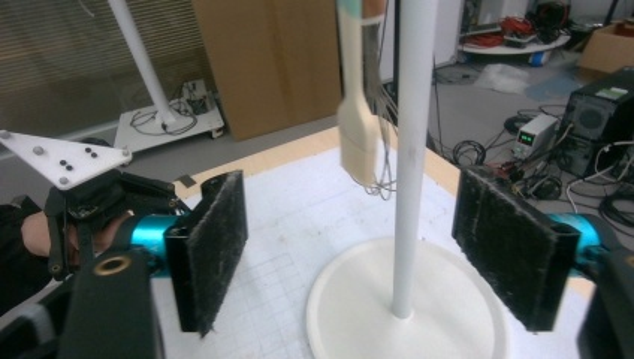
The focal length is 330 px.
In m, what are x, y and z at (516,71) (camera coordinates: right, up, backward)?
(1.410, 0.763, -2.284)

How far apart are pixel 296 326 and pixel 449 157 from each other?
1.483m

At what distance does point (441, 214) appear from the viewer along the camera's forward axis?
1.540 feet

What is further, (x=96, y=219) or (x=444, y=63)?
(x=444, y=63)

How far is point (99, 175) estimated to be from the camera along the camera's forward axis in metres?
0.311

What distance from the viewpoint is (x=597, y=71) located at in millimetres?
2096

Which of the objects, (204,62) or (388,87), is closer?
(388,87)

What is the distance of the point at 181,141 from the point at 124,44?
2.611 feet

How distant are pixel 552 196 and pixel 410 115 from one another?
1.453m

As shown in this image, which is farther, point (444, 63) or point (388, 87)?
point (444, 63)

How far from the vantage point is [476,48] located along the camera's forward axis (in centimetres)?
246.6

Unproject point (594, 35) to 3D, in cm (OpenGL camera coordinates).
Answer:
(173.8, 90.1, -202.7)

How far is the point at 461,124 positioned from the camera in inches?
74.54

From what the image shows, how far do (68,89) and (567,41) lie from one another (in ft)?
11.781

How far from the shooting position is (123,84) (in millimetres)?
2293

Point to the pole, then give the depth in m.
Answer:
[411,150], 0.216 m

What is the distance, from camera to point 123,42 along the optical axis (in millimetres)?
2164

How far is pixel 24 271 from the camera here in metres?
0.338
